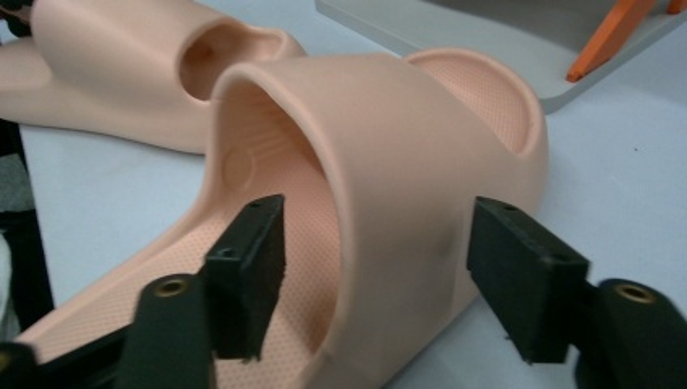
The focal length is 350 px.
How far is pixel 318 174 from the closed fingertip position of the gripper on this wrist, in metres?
0.056

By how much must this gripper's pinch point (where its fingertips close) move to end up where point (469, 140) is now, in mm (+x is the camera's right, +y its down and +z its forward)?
(33, -25, 5)

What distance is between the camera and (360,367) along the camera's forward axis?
102 millimetres

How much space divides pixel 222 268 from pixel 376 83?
0.245 ft

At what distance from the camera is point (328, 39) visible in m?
0.282

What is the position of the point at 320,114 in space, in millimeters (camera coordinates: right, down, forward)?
(-6, -21, 91)

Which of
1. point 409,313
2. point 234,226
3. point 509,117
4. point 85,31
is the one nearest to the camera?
point 234,226

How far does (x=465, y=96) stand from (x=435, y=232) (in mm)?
91

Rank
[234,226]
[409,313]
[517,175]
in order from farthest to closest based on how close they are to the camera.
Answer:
1. [517,175]
2. [409,313]
3. [234,226]

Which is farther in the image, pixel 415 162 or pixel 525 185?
pixel 525 185

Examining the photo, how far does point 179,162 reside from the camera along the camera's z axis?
210mm

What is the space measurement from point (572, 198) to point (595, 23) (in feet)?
0.506

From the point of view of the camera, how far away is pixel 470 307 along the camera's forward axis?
135 millimetres

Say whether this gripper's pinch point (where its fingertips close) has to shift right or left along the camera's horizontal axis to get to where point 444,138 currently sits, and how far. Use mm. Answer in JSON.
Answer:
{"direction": "right", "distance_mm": 23}

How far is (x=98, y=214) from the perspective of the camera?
0.627 feet

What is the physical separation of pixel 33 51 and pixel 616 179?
362mm

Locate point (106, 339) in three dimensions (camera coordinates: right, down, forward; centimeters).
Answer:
(-4.2, 2.6, 6.2)

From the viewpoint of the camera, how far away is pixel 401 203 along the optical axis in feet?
0.308

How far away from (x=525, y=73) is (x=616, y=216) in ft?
0.330

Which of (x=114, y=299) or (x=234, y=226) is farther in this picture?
(x=114, y=299)

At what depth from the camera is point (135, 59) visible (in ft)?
0.611

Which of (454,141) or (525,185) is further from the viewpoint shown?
(525,185)

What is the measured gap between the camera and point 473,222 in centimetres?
9.2

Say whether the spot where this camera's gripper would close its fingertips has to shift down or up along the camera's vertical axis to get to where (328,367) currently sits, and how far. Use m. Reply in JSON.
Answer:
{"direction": "down", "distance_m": 0.040}

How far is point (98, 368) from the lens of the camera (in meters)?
0.061

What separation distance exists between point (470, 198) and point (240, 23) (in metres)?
0.183

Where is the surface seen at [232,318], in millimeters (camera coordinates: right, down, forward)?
(-22, 24, 69)
